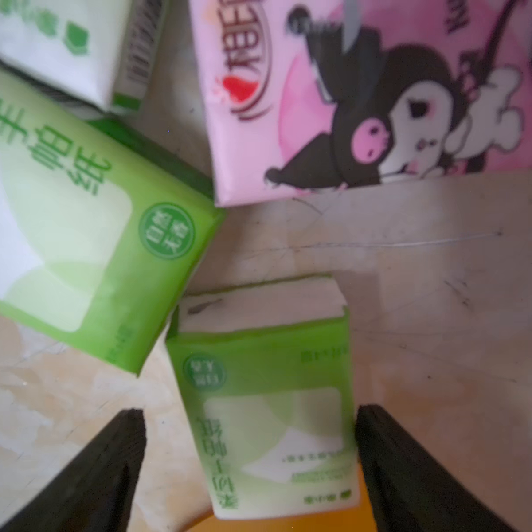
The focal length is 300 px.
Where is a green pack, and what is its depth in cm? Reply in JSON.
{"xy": [266, 414], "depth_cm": 8.6}
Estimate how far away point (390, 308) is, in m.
0.104
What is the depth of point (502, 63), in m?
0.054
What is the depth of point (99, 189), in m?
0.063
